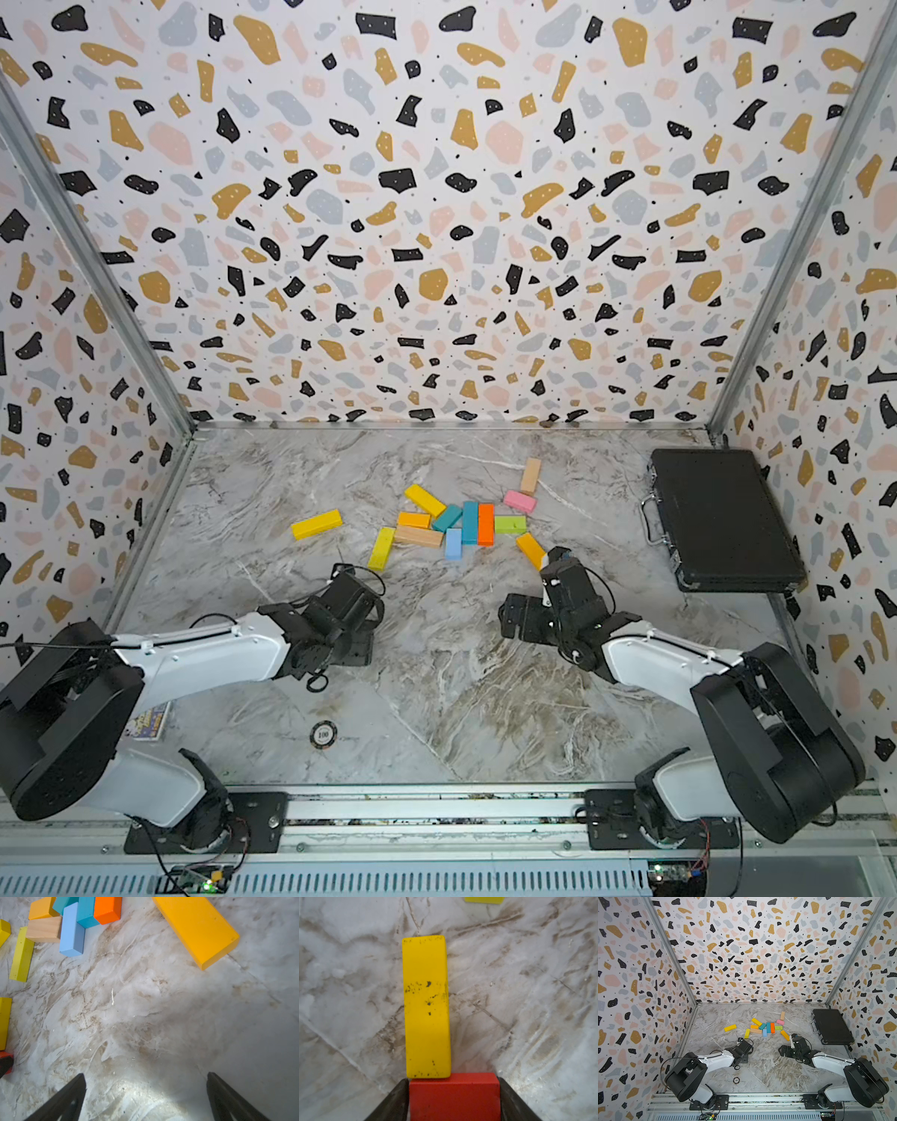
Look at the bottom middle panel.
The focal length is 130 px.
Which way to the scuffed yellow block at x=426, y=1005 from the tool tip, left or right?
Left.

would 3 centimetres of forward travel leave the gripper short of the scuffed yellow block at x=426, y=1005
No.

